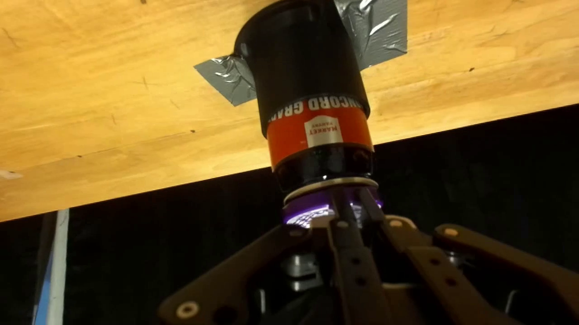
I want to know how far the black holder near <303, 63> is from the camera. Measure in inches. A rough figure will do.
9 in

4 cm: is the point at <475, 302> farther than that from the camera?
Yep

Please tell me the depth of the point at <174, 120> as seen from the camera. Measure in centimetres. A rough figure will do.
34 cm

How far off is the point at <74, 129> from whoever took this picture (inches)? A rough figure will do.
13 in

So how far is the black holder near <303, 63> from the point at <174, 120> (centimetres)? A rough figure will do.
18 cm

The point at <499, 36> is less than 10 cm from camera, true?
Nope

